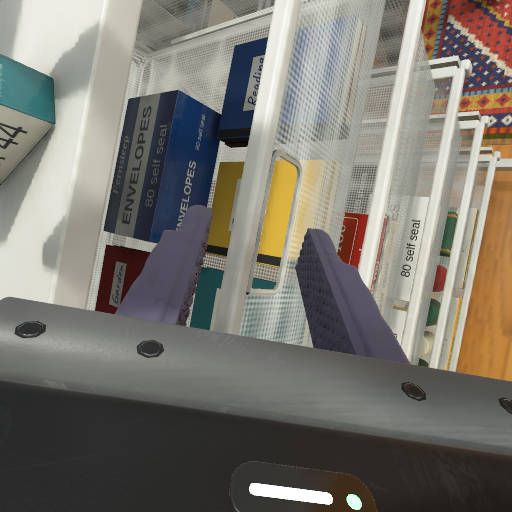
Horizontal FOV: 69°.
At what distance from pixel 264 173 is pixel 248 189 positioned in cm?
1.3

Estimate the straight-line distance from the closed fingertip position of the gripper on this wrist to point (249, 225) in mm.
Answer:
29

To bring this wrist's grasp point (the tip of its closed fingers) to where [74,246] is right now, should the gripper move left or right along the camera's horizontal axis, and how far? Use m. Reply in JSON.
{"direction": "left", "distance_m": 0.087}

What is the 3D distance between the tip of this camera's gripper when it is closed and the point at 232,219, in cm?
24.1

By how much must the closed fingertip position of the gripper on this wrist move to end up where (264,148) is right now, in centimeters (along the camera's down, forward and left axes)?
(-5.3, 2.6, -0.5)

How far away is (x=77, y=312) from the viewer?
7.2 cm

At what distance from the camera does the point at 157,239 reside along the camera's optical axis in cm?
41.9

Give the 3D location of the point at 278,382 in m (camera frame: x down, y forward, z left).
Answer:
(0.022, 0.066, -0.004)

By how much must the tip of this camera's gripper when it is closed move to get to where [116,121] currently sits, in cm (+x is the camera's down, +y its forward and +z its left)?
(-5.9, 0.1, 7.0)

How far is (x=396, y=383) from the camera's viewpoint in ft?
0.240

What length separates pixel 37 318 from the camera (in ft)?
0.223

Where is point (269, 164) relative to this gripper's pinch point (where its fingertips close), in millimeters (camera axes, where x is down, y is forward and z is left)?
(-45, 31, -8)

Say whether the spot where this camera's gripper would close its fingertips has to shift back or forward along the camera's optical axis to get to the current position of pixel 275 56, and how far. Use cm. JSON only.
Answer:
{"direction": "forward", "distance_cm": 2.6}

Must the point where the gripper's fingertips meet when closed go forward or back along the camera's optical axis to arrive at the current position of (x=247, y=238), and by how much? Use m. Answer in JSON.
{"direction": "forward", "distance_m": 0.027}

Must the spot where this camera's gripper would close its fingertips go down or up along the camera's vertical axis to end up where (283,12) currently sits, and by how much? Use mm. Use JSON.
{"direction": "up", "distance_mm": 130}

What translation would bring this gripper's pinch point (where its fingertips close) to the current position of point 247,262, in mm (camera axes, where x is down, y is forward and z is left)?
(12, 29, 5)

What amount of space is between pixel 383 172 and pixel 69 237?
28.8 centimetres

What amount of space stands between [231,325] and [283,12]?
0.180 metres

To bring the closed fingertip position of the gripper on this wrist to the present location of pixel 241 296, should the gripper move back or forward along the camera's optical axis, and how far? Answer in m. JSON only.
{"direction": "forward", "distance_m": 0.030}

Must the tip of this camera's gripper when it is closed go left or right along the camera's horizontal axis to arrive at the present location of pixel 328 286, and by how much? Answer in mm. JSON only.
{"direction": "right", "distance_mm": 26}
